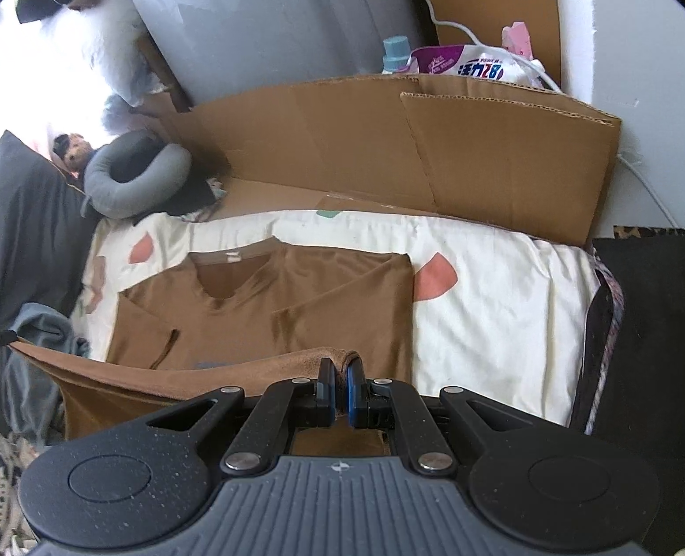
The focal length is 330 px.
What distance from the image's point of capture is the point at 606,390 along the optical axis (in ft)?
0.59

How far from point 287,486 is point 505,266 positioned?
0.39 meters

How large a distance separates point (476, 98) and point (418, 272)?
0.23 metres

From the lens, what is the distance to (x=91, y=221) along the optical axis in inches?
25.06

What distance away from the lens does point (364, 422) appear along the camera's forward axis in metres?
0.09

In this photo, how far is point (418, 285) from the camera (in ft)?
1.33

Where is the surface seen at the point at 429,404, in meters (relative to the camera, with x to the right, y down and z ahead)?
(0.024, 0.035, 0.085)

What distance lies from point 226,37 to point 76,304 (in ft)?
2.39

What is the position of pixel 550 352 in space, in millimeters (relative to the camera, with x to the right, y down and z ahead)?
(223, 78, 296)

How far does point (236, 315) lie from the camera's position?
467 millimetres

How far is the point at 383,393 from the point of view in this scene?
0.10m

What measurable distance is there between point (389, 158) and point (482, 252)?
180mm

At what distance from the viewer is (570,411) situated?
0.25 m

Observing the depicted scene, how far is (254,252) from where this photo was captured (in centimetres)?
52.0

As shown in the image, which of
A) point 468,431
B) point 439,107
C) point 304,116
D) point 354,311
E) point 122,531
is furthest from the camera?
point 304,116

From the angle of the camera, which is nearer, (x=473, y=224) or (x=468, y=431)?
(x=468, y=431)

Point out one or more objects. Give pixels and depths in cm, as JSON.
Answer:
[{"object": "brown shirt", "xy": [266, 307], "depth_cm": 45.8}, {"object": "white quilt", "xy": [500, 298], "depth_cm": 35.5}]
